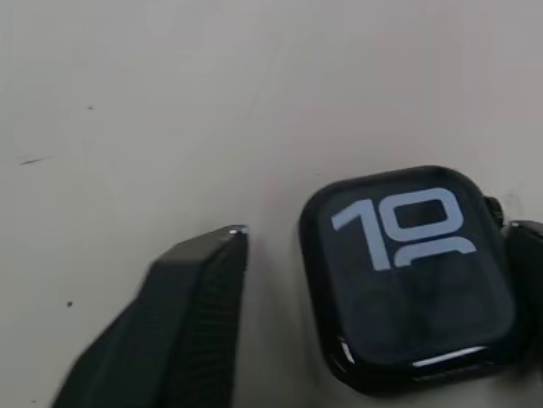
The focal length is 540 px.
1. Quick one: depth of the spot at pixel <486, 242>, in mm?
~89 mm
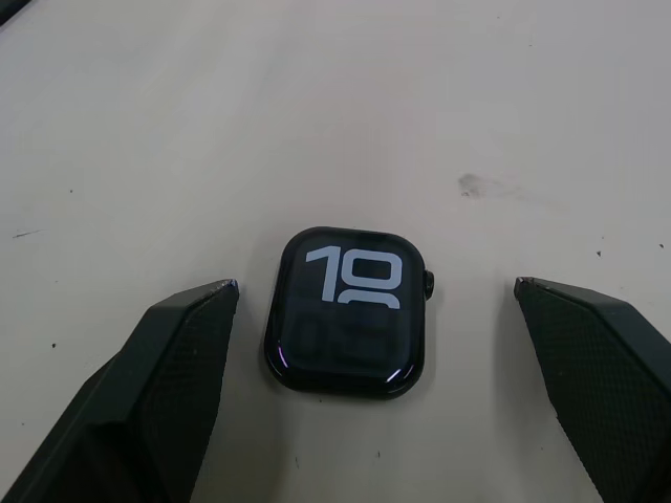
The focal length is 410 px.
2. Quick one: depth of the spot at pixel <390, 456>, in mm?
~82 mm
